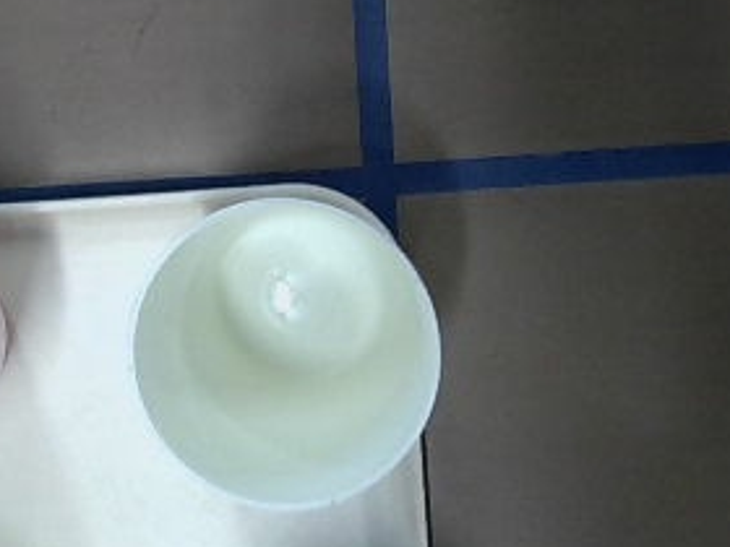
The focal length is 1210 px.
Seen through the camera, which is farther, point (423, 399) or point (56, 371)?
point (56, 371)

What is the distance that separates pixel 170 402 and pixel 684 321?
143 millimetres

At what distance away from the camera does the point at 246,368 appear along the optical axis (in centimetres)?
33.4

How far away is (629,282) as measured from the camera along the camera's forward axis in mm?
337

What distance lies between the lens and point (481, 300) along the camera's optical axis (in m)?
0.338

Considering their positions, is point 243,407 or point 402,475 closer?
point 243,407

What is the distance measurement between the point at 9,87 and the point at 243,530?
5.57 inches

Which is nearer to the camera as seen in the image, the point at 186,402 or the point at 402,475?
the point at 186,402

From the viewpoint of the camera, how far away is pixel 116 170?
33.3 cm

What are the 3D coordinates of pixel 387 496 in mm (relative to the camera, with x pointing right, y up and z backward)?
(6, -62, -345)

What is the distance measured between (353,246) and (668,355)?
9.3 centimetres

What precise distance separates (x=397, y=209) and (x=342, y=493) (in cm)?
8.4

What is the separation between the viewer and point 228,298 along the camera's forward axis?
0.337 metres

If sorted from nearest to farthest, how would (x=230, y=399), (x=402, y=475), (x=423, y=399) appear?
(x=423, y=399), (x=230, y=399), (x=402, y=475)

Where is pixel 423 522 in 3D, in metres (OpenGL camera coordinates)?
(0.016, -0.070, -0.345)

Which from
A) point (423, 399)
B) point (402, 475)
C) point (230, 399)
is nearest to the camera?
point (423, 399)

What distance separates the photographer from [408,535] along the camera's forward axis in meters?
0.346

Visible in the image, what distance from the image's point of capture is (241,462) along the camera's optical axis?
30.4cm

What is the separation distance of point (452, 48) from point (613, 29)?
44mm

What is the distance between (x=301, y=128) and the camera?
13.01 inches

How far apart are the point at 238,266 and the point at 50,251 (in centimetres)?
5.3

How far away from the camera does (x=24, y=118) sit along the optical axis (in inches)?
13.01

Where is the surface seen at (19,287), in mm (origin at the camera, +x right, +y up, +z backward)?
(-97, -4, -338)
